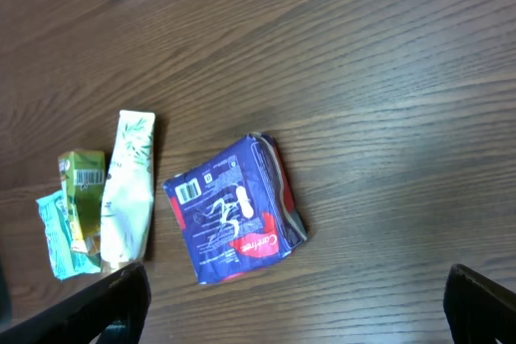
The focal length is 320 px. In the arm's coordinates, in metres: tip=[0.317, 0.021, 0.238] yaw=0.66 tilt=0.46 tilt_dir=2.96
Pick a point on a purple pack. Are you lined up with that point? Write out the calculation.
Purple pack: pixel (230, 195)
Where the gripper would land: (372, 176)
Gap right in the image ≈ -0.128 m
Gap up in the image ≈ -0.017 m
Image right, in the arm's axes = (cos(yaw), sin(yaw)) = (cos(0.66), sin(0.66)) = (0.790, 0.613)
Image up, in the arm's axes = (-sin(yaw), cos(yaw)) = (-0.613, 0.790)
Move = gap right × image right + gap up × image up = -0.128 × (0.790, 0.613) + (-0.017) × (-0.613, 0.790) = (-0.091, -0.092) m
New position = tip + move = (0.317, 0.021) + (-0.091, -0.092) = (0.226, -0.071) m
Distance to move = √((-0.091)² + (-0.092)²) = 0.129 m
Lined up (within 0.02 m)? 0.129 ≥ 0.02, so no
